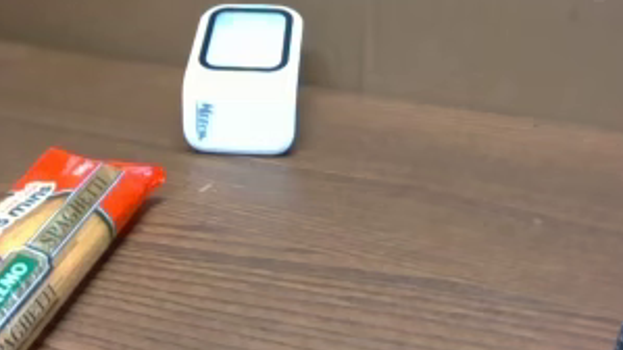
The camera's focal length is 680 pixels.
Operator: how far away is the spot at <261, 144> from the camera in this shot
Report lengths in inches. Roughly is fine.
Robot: 21 in.
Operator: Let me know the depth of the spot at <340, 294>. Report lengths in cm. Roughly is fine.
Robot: 40 cm.
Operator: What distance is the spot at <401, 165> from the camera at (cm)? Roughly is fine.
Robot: 53 cm.
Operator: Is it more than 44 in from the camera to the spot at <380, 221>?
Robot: Nope.
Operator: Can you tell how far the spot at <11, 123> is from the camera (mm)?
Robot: 579 mm.
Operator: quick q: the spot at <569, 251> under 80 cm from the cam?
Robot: Yep.
